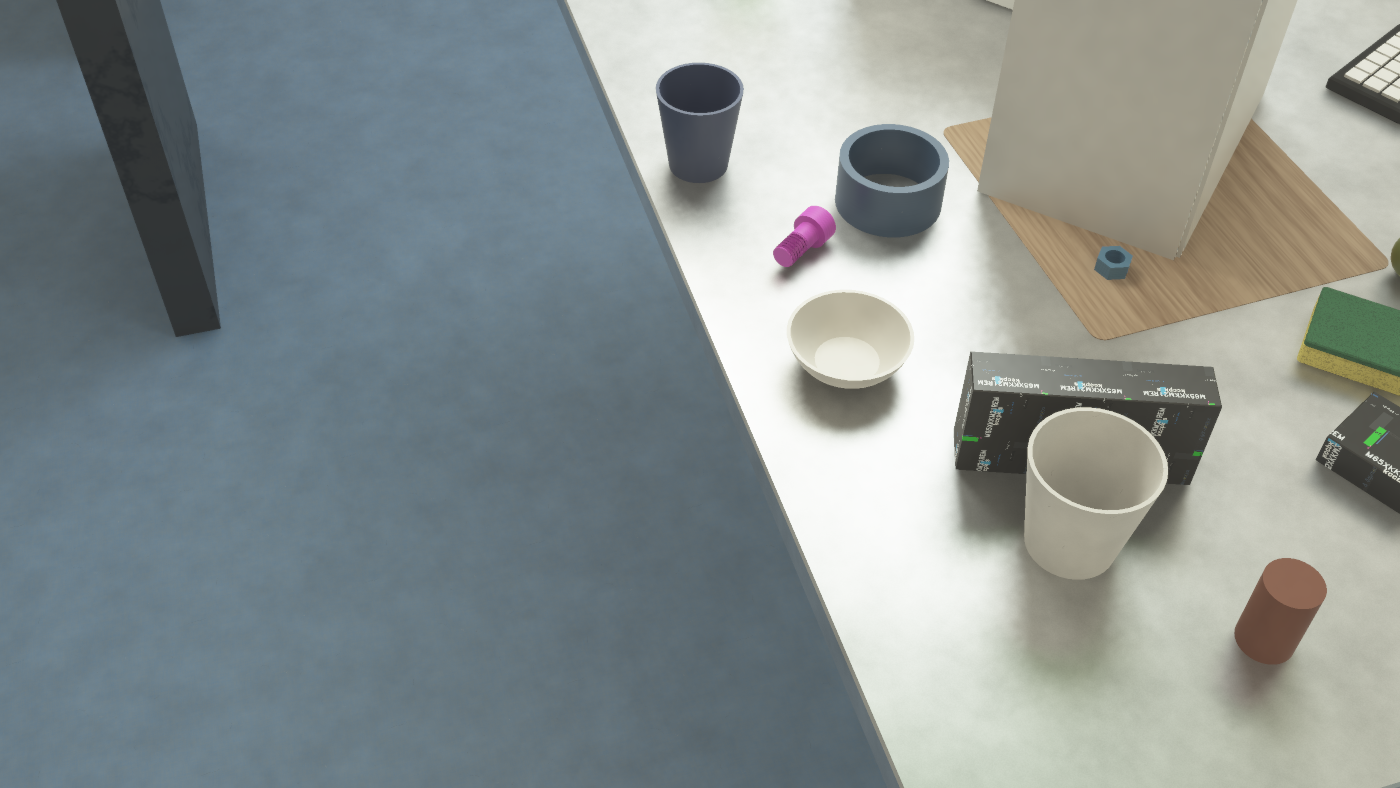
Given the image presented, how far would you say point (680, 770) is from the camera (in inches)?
67.41

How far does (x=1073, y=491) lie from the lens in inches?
40.48

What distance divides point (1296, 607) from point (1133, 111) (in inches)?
16.65

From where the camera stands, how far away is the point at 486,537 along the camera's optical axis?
193.4cm

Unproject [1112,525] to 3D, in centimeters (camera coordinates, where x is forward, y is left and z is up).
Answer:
(93.7, -26.2, -8.4)

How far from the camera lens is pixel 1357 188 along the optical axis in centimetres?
128.4

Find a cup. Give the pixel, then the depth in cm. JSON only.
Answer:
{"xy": [1090, 476], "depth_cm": 101.7}

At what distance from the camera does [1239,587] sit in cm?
99.8

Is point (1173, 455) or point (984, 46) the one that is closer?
point (1173, 455)

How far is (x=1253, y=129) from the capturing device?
1.34 meters

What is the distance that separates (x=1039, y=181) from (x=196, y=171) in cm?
154.2

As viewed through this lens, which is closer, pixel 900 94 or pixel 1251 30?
pixel 1251 30

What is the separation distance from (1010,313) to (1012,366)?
16.7 cm

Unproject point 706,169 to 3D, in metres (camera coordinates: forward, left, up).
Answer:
(1.263, -0.006, 0.192)

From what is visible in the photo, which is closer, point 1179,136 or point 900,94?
point 1179,136

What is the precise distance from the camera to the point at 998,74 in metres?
1.39

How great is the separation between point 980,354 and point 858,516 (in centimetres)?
14.1

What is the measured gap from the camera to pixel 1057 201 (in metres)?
1.24

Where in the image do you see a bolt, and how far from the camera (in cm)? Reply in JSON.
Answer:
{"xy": [805, 235], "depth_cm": 119.7}
